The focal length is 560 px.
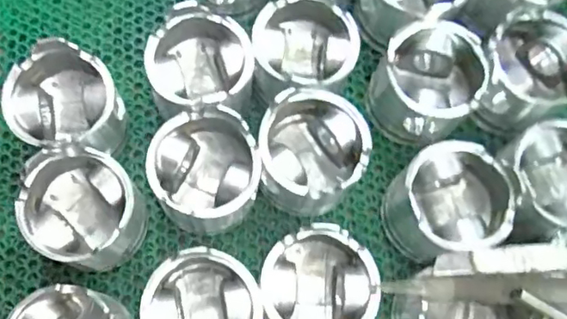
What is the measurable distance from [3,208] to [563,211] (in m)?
0.484

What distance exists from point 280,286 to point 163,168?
139 mm

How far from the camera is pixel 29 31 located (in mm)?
550

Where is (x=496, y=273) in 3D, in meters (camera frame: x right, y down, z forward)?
(0.162, 0.087, 0.435)

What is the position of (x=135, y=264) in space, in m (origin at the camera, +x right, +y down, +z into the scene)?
(-0.134, 0.095, 0.496)

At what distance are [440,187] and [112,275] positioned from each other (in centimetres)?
30.5

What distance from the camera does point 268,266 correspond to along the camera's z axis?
0.443 meters

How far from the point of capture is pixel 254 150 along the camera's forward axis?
46.4 centimetres

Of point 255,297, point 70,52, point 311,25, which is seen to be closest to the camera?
point 255,297

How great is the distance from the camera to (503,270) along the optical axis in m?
0.437

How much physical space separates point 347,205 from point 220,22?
0.204 metres

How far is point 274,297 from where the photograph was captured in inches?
17.34

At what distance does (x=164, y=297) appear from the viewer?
17.21 inches

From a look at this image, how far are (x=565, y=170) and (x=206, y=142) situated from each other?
0.324 metres

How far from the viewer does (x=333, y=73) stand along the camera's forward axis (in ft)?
1.633

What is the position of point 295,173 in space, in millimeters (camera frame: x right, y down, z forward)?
(9, 12, 466)

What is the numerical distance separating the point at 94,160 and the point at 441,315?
12.75 inches

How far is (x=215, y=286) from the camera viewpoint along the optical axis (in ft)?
1.549

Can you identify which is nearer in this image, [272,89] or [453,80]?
[272,89]

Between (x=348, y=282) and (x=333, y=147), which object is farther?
(x=333, y=147)

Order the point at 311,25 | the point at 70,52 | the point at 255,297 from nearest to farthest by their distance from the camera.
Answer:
the point at 255,297 → the point at 70,52 → the point at 311,25

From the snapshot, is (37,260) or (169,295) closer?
(169,295)

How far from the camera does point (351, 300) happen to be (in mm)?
444
